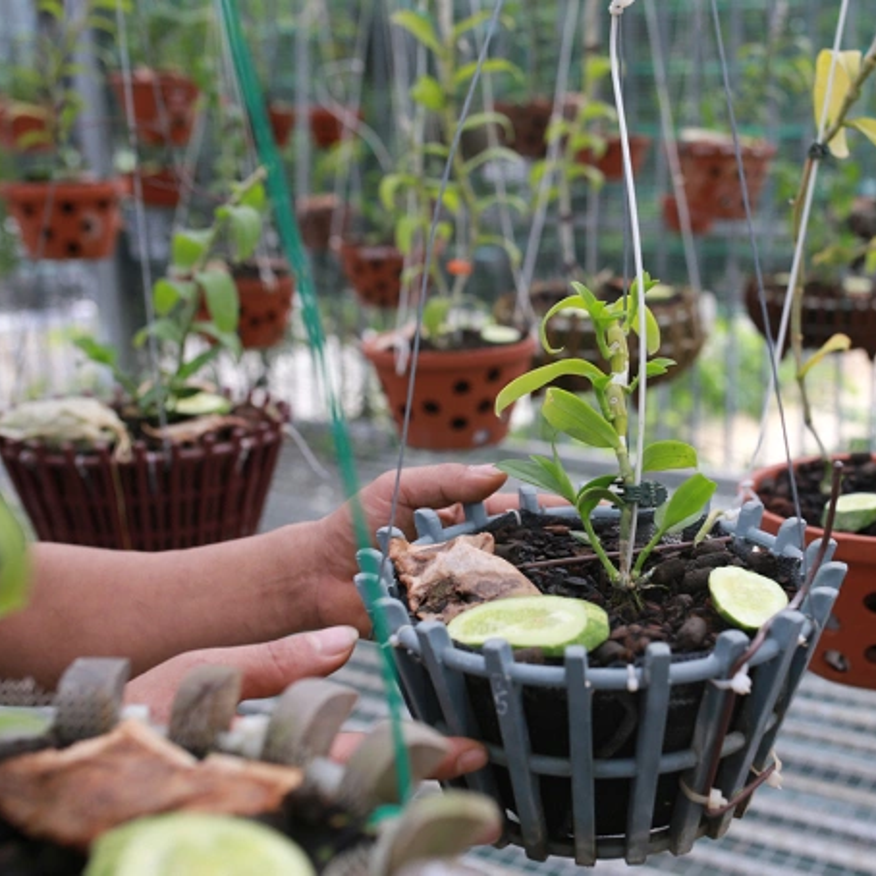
real length of the cucumber slice at x=533, y=624, in inches? Just the number.
2.7
Of the cucumber slice at x=533, y=624 and the dark brown pot at x=149, y=489, which lies nearer to the camera?
cucumber slice
Camera-to-gray plastic basket pot at x=608, y=716 range, in inches? Just the number.
28.5
From the camera, how far is the dried bark piece at x=126, y=784, in inches? Just the number.
23.0
